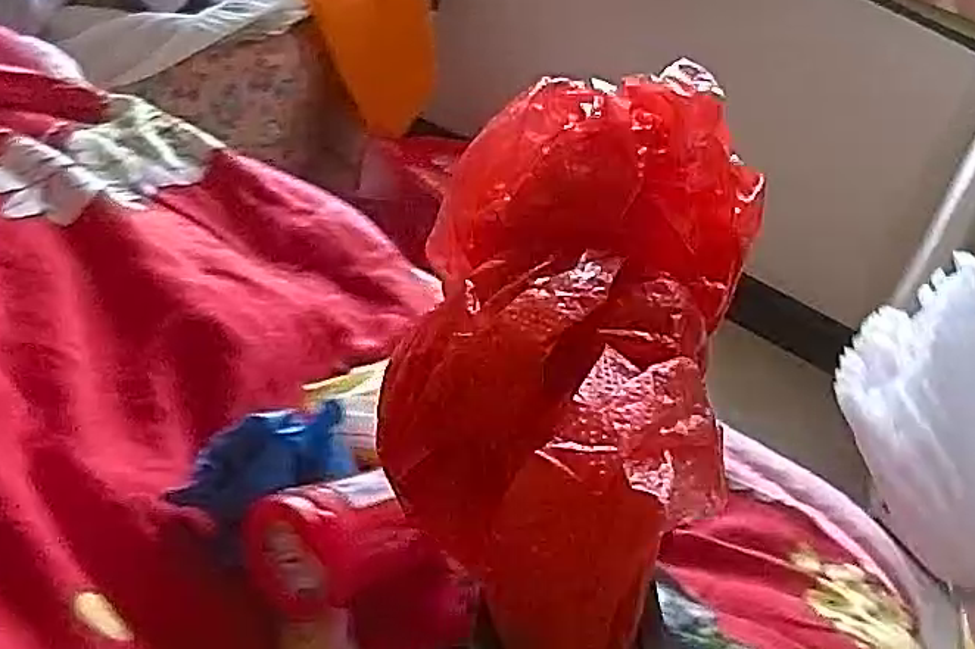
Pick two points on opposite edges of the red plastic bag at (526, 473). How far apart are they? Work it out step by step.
True size ≈ 4.2 cm
Opposite edges: (380, 453), (720, 500)
Size in pixels = √((720 - 380)² + (500 - 453)²) = 343 px
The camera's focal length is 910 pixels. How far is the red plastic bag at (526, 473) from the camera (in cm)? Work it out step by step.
Depth = focal length × true size / size in pixels = 910 × 4.2 / 343 = 11.1 cm
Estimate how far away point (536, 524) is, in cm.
9.3
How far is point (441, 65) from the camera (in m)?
1.648
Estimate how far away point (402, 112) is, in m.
1.518
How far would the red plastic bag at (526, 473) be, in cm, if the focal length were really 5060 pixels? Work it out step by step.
Depth = focal length × true size / size in pixels = 5060 × 4.2 / 343 = 62.0 cm
